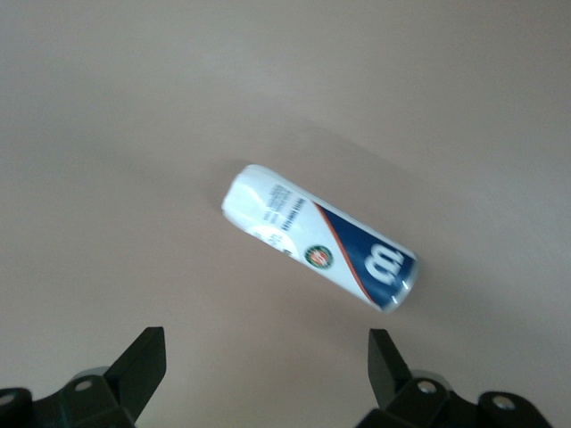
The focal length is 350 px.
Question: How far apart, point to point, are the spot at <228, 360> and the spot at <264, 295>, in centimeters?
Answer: ~11.0 centimeters.

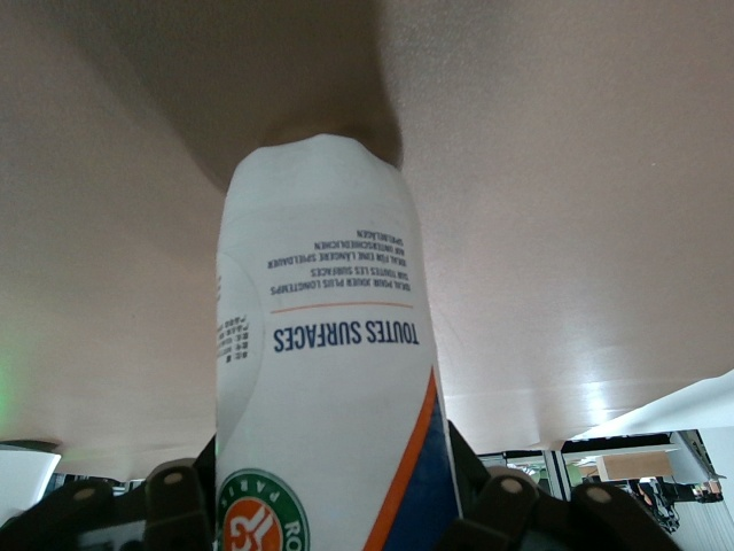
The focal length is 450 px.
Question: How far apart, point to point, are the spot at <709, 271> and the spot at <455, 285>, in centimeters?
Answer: ~16.4 centimeters.

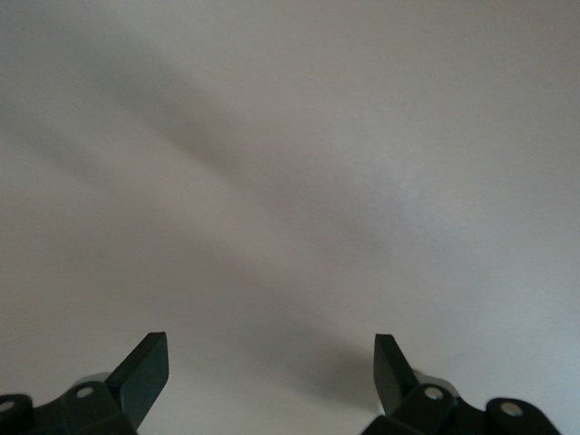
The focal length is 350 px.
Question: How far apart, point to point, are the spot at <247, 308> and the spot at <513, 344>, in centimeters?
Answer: ~30.7 centimeters.

